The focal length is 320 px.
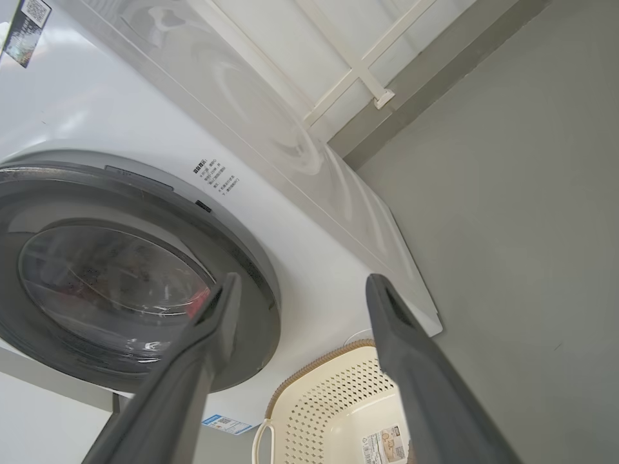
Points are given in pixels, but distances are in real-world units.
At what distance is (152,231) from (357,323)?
0.365 meters

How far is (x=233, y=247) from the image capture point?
38.2 centimetres

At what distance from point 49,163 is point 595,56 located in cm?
107.6

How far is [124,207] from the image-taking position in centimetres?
35.2

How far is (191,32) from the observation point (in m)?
0.546

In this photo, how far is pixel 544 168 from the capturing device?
669mm

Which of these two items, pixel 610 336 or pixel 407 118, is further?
pixel 407 118

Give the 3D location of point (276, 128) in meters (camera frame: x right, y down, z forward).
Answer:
(-0.060, -0.182, 0.568)

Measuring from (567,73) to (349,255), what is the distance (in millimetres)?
765

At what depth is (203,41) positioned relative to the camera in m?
0.563

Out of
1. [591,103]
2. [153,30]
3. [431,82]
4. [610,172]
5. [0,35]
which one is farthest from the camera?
[431,82]

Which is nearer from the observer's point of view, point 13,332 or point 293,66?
point 13,332

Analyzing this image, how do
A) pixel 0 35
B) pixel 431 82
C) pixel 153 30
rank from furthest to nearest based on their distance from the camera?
pixel 431 82 > pixel 153 30 > pixel 0 35

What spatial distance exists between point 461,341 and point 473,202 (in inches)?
13.48

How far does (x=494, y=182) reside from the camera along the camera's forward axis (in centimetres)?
74.6

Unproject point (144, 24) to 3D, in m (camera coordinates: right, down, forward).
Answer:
(-0.214, -0.269, 0.409)

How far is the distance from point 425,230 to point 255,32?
0.995 meters

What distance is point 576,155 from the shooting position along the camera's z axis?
0.632 metres

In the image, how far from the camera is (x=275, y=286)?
0.453 metres

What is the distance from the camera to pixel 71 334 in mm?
536

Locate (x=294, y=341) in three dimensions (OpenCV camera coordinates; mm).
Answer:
(-29, 204, 570)

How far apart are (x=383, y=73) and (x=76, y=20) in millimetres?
1289
